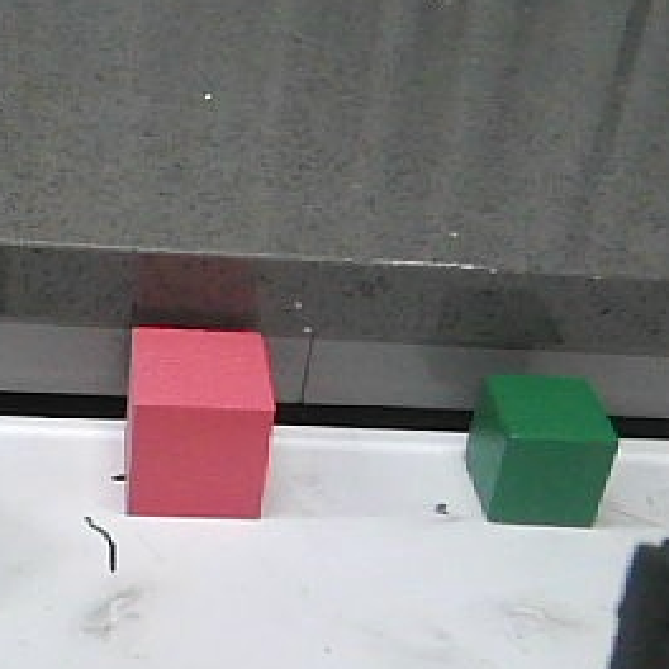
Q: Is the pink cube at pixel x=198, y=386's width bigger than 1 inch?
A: yep
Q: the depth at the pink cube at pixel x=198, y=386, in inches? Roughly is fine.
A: around 21 inches
